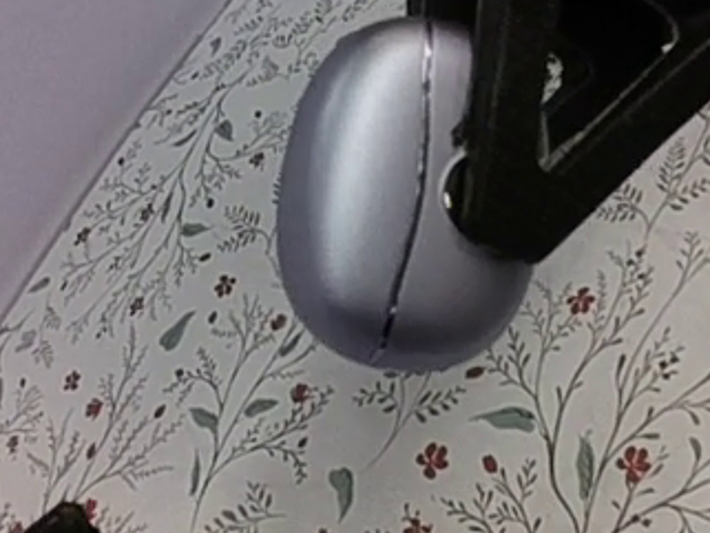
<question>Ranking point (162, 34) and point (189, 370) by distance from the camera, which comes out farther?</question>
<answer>Point (162, 34).</answer>
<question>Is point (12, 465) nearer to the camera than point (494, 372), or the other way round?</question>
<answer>Point (494, 372).</answer>
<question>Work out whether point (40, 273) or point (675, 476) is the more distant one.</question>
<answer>Point (40, 273).</answer>
